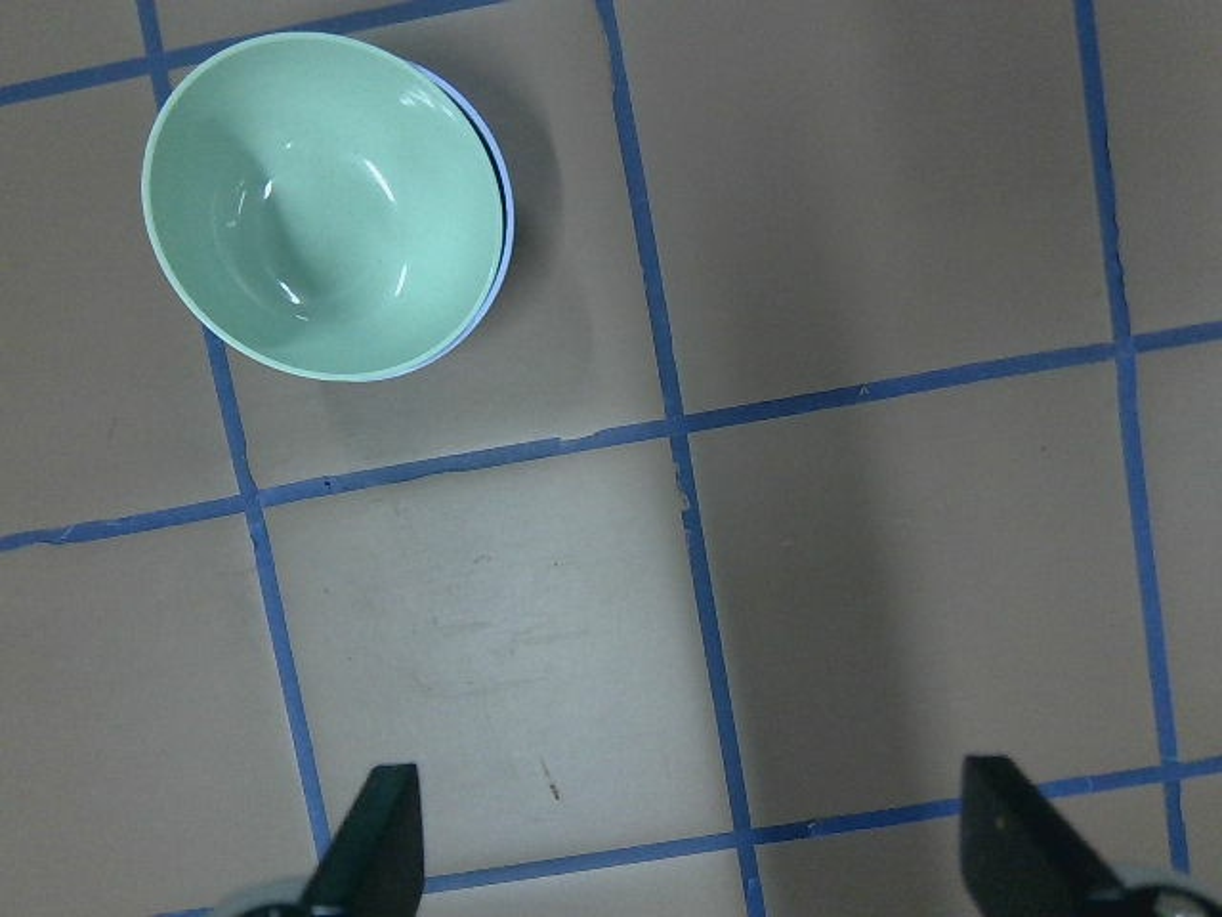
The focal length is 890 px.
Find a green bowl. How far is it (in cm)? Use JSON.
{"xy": [319, 190], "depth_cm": 46.2}
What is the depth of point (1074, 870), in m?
0.111
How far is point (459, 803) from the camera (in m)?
0.510
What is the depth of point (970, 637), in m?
0.489
